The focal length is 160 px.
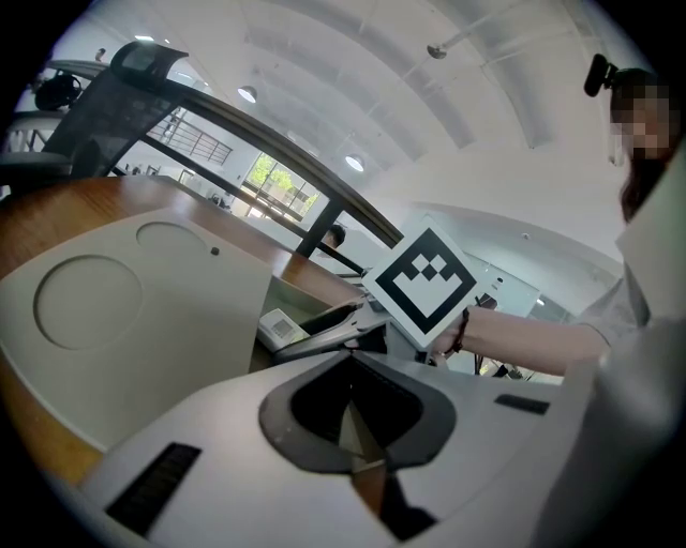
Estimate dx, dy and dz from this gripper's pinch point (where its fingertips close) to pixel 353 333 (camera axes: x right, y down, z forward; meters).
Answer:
(-0.002, -0.009, 0.006)

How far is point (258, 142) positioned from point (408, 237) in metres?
0.57

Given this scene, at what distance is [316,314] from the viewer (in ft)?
0.89

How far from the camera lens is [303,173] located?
0.47 m

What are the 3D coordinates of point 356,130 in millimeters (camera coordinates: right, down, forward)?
(274, -3736, 3361)

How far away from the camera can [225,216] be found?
360mm

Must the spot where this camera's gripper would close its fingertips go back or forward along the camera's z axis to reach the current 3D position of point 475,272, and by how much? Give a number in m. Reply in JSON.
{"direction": "back", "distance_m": 0.019}

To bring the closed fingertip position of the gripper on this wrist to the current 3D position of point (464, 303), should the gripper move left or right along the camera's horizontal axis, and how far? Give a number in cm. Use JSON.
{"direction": "right", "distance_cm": 7.0}

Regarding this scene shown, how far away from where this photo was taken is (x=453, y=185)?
2230 millimetres

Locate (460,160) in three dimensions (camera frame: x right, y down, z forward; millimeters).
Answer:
(2080, -2081, 2210)

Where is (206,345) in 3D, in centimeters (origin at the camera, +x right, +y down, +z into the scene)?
(-8.9, 4.6, 8.0)

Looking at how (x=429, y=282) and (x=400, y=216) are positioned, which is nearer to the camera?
(x=429, y=282)

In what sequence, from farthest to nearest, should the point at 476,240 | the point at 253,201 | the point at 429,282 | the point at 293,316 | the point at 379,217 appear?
the point at 476,240 → the point at 379,217 → the point at 253,201 → the point at 293,316 → the point at 429,282

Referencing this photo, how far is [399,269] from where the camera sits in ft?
0.32

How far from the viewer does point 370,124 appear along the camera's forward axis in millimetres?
3013

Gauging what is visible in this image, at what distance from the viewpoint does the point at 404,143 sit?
10.028 feet

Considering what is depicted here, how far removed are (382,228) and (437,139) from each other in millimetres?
3566

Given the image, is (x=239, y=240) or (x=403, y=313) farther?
(x=239, y=240)

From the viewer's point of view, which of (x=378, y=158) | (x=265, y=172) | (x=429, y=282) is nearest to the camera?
(x=429, y=282)

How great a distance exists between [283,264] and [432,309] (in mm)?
346

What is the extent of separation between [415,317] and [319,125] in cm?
570.3

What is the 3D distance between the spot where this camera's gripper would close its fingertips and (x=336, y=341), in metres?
0.02

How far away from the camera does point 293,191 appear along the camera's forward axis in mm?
5185

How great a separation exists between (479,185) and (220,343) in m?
3.01

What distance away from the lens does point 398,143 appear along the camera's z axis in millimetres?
3156

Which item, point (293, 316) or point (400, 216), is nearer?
point (293, 316)

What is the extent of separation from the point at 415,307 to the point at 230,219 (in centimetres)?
47.1
